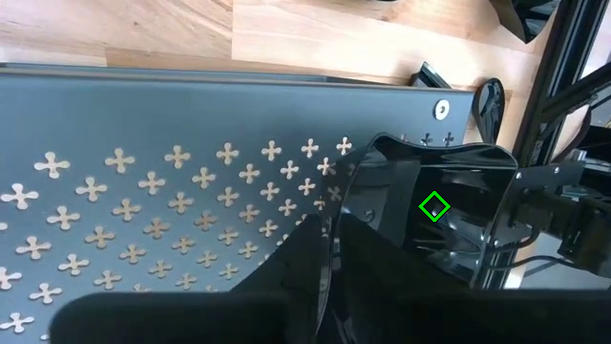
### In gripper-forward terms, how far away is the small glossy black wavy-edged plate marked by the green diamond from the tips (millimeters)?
31 mm

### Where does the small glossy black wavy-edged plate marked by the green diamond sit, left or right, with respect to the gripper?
right

